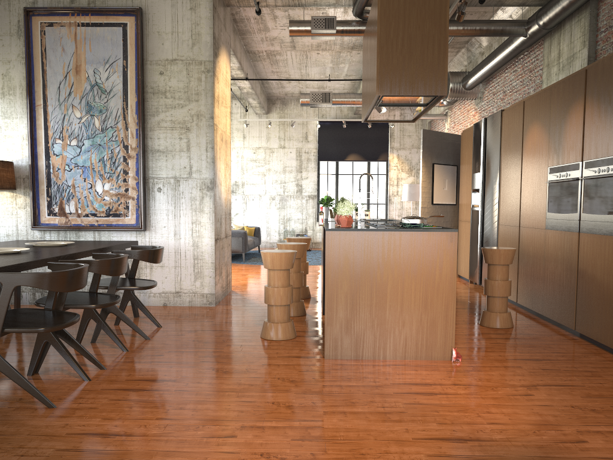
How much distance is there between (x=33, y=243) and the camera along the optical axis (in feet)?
20.4

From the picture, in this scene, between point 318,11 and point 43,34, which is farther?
point 318,11

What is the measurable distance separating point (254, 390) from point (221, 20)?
19.8ft

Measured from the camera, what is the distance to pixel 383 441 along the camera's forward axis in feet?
10.9

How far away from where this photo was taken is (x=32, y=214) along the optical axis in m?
7.58

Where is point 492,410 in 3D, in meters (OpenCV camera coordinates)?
(1.34, 1.18, 3.84)

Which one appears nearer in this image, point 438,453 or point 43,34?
point 438,453

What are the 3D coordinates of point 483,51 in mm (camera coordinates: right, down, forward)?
(4020, -4422, 12018)

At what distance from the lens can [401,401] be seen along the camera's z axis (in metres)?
4.02

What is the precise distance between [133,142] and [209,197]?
131 cm

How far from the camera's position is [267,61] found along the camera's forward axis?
14.0 meters

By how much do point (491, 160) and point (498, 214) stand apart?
0.98 metres

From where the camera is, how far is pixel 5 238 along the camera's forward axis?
7750 millimetres

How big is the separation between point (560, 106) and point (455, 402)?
427 centimetres

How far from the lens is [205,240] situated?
303 inches

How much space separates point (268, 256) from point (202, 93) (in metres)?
3.07

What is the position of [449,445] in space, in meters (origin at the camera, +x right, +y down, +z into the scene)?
(0.88, 1.22, 3.27)

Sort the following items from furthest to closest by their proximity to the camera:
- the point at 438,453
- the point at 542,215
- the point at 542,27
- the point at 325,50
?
the point at 325,50 > the point at 542,27 > the point at 542,215 > the point at 438,453

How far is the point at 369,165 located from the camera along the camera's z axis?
1869cm

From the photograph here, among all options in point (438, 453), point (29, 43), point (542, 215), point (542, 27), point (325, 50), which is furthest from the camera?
point (325, 50)

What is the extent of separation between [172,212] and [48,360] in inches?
123

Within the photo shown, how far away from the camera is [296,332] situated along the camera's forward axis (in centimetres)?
620
